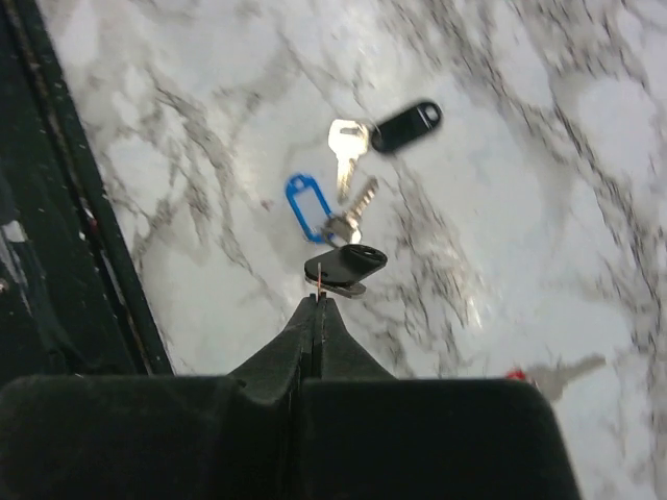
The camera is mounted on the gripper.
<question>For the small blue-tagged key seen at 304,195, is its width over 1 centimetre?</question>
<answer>Yes.</answer>
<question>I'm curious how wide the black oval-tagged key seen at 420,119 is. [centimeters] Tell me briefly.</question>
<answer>Roughly 1.9 centimetres.</answer>
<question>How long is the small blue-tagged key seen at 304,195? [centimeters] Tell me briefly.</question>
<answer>It measures roughly 3.9 centimetres.</answer>
